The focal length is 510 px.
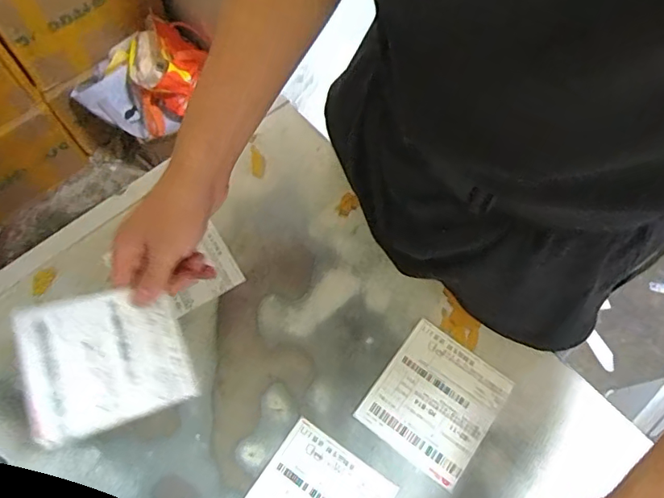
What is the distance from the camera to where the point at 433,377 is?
0.466 m

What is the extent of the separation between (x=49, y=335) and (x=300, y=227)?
25.4cm

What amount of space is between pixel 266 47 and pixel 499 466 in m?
0.388

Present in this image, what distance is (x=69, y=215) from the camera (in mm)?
1395

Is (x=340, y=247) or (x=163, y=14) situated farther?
(x=163, y=14)

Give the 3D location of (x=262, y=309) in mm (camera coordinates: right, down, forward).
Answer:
(-68, 59, 494)

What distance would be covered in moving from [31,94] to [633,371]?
5.308ft

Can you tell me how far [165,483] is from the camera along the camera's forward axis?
423mm

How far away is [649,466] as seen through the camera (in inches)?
11.42

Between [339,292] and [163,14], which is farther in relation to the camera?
[163,14]

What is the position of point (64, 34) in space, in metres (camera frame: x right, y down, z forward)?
(-0.605, -0.486, 1.131)

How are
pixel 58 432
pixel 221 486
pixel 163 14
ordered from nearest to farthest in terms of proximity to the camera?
pixel 58 432
pixel 221 486
pixel 163 14

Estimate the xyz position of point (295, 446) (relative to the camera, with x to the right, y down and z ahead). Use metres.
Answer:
(-0.032, 0.171, 0.438)

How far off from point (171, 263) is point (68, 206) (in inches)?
46.25

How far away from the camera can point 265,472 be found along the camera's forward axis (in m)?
0.429

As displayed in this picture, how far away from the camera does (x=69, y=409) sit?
369mm

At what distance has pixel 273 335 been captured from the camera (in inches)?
19.00

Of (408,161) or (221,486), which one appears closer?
(408,161)

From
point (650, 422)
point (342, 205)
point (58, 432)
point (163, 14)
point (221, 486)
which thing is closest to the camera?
point (58, 432)

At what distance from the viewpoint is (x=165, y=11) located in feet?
3.923

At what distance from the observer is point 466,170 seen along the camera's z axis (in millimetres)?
316

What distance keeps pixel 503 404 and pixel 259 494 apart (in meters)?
0.226

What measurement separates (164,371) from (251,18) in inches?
10.74
